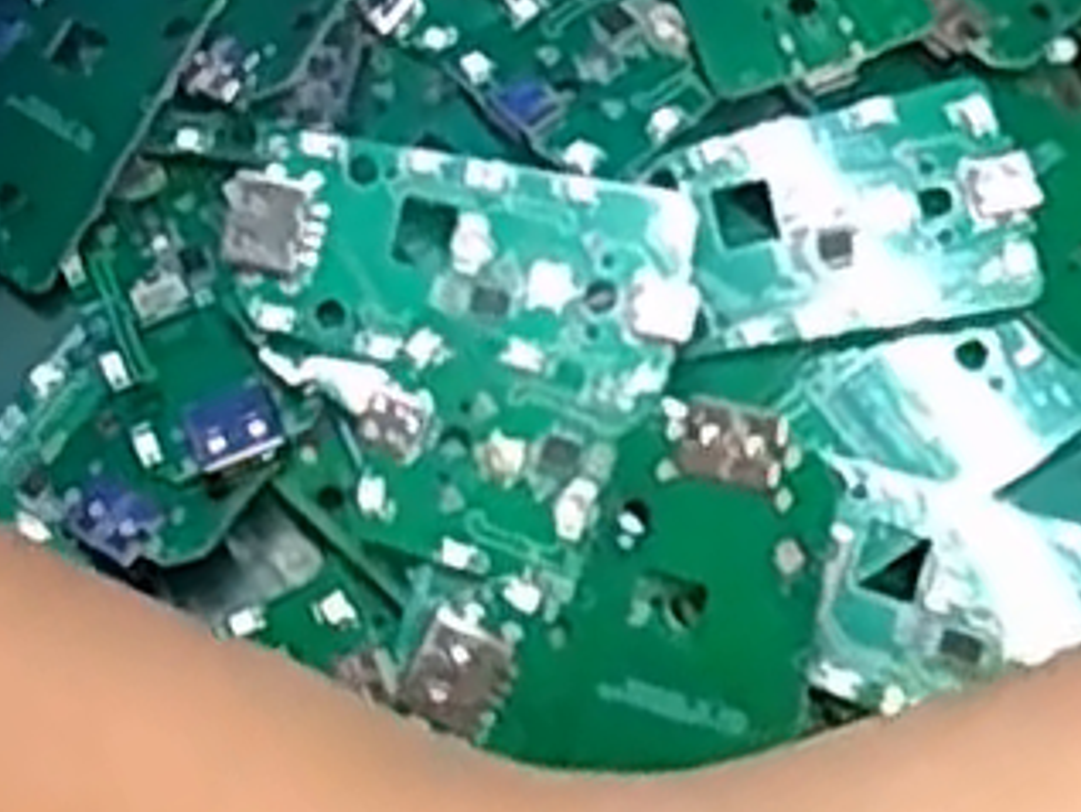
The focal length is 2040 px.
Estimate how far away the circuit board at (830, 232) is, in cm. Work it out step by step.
Edges: (696, 253), (1044, 193)
Physical size ≈ 4.8 cm
Apparent size = √((1044 - 696)² + (253 - 193)²) = 353 px
Depth = focal length · physical size / apparent size = 2040 · 4.8 / 353 = 27.7 cm
